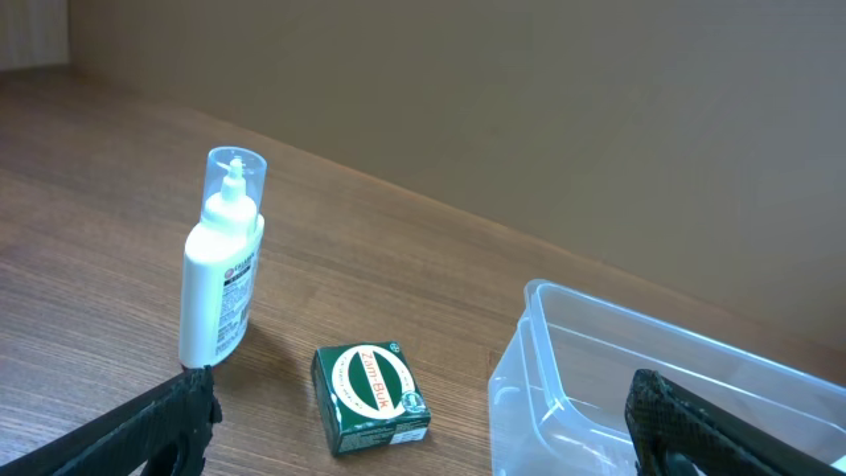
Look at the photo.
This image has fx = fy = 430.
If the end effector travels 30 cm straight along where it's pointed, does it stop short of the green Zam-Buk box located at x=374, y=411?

No.

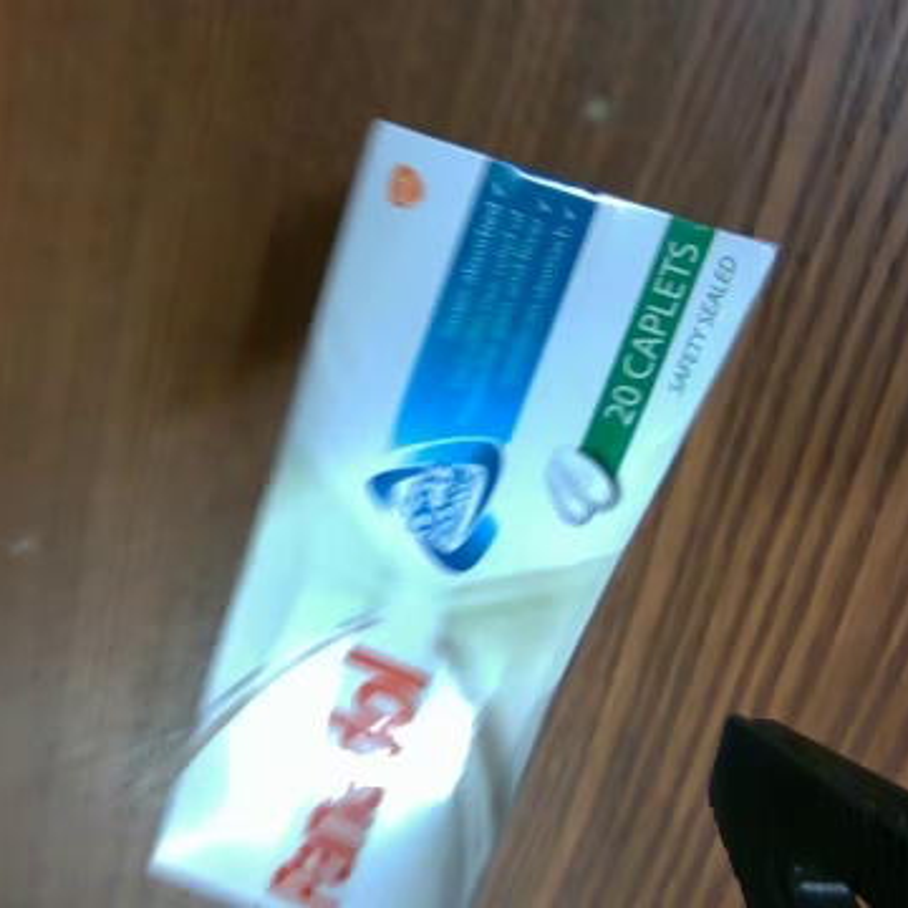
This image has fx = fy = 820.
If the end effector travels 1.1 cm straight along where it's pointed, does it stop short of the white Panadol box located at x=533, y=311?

Yes.

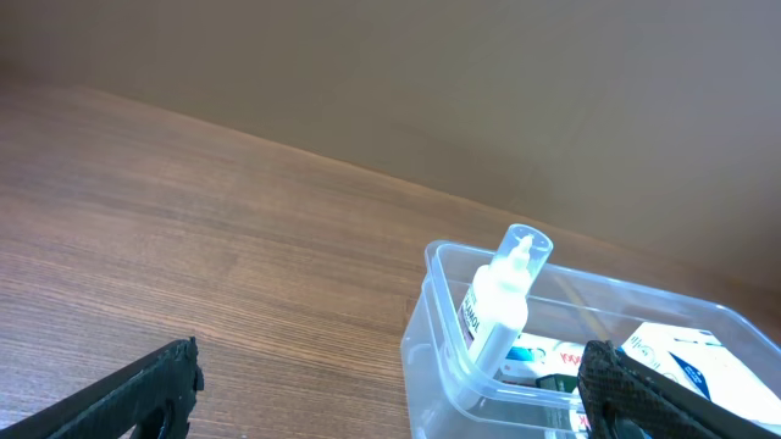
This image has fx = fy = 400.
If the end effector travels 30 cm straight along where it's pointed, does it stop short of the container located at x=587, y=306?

No.

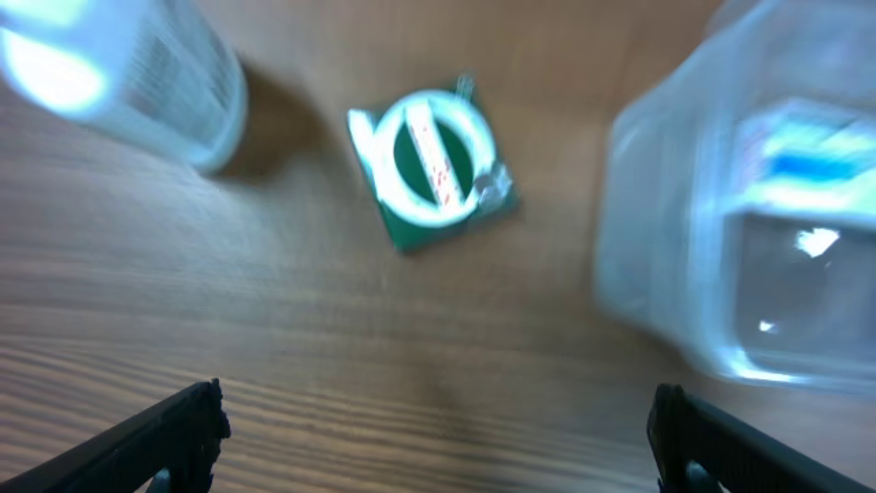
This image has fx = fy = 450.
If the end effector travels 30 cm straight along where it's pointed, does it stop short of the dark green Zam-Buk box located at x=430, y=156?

No.

